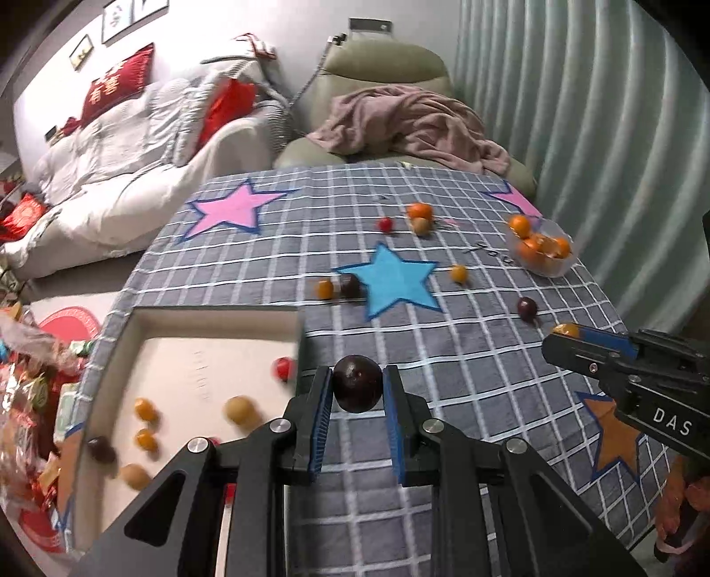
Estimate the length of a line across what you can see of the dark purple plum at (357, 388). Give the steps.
Actual size ≈ 2.7 cm
Opposite edges: (357, 354), (357, 413)
Size in pixels = 413 - 354 = 59 px
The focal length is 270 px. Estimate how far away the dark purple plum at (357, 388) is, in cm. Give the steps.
Distance from the camera = focal length × actual size / size in pixels = 270 × 2.7 / 59 = 12.4 cm
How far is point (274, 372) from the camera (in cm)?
22.0
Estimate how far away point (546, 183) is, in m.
0.785
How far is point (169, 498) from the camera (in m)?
0.045
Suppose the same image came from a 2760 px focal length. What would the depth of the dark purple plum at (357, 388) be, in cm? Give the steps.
Distance from the camera = focal length × actual size / size in pixels = 2760 × 2.7 / 59 = 126.3 cm
